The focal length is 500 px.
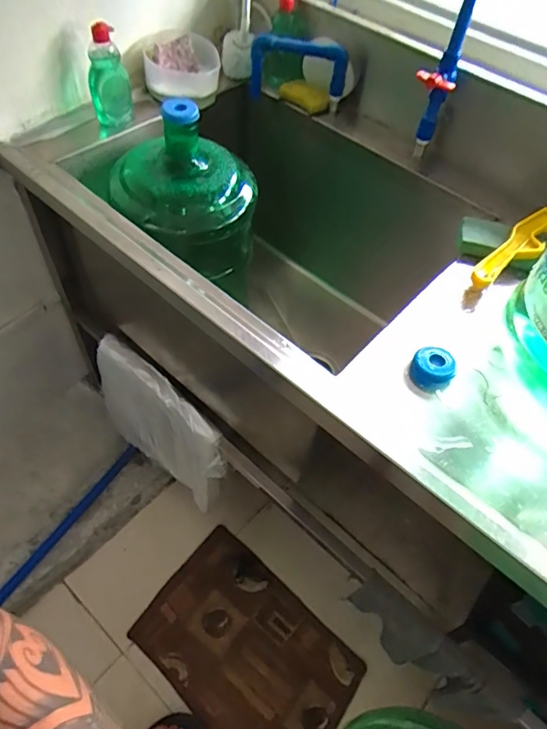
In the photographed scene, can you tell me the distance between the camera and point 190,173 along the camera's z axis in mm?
789

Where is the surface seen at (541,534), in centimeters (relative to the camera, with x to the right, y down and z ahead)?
(28.3, 17.9, 52.4)

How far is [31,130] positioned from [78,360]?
546 mm

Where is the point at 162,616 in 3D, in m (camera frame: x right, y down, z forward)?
(-0.261, 0.590, 1.164)

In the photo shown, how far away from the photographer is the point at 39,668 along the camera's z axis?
1.113ft

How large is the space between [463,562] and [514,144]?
3.095 feet

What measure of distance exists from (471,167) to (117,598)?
4.099 feet

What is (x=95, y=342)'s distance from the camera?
1.077 metres

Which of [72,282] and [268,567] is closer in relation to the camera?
[72,282]

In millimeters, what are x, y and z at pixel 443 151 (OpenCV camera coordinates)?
(331, -416, 969)

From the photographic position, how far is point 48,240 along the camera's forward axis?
2.851 feet

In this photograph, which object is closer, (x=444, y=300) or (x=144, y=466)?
(x=444, y=300)

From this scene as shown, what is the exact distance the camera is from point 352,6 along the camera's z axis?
37.69 inches

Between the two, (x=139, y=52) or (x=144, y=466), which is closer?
(x=139, y=52)

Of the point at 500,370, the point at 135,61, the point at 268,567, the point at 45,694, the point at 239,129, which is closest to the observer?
the point at 45,694

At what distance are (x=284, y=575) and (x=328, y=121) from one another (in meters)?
1.086

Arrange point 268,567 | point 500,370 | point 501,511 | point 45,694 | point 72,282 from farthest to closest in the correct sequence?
point 268,567 > point 72,282 > point 500,370 > point 501,511 > point 45,694

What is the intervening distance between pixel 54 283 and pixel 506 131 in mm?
926

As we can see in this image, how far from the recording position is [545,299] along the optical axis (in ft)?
1.811

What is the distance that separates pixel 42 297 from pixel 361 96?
29.59 inches

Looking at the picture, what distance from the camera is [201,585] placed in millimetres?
1207

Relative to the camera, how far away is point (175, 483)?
4.384 ft

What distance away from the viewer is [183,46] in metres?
0.917
